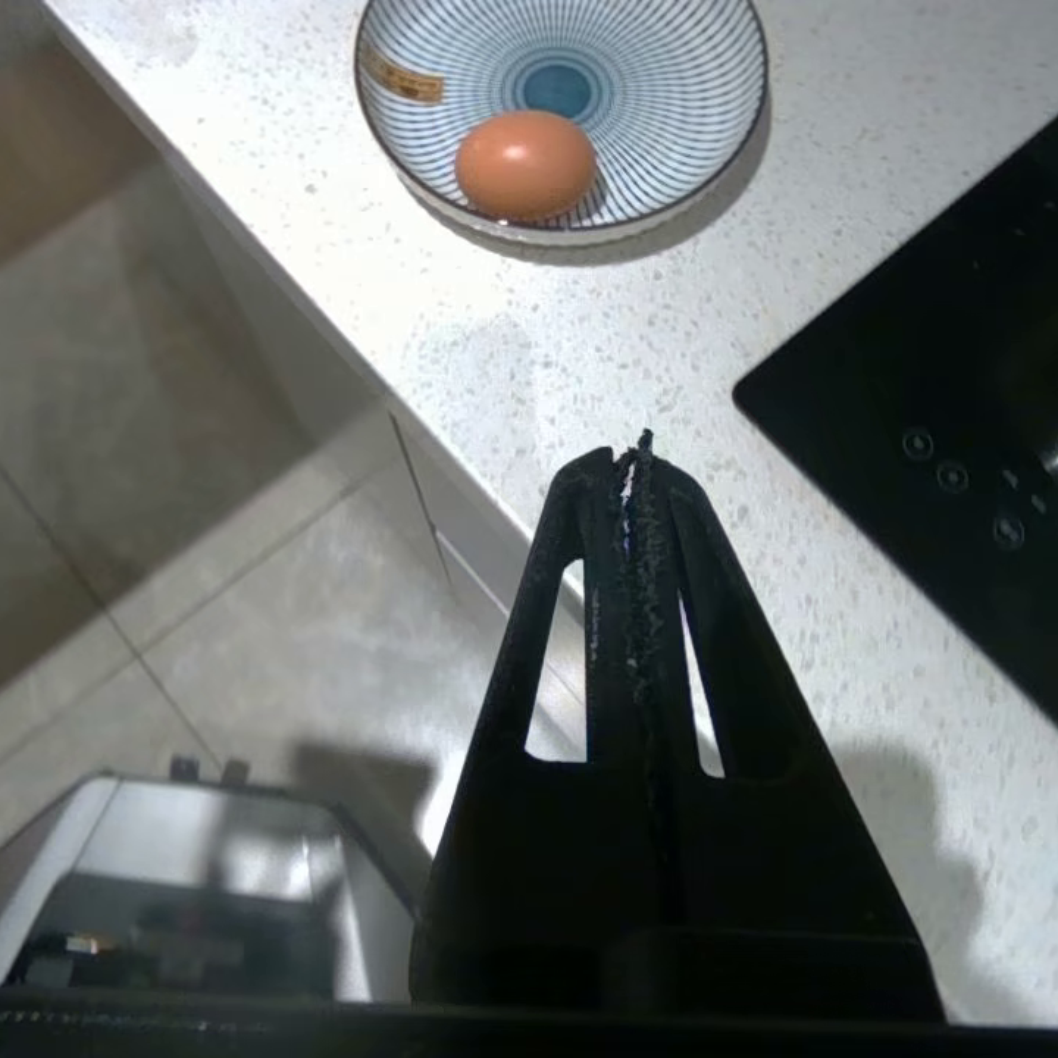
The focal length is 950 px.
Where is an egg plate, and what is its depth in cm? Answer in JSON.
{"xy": [644, 60], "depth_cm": 43.5}
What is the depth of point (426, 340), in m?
0.407
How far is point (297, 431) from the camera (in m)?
1.335
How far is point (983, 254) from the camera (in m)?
0.411
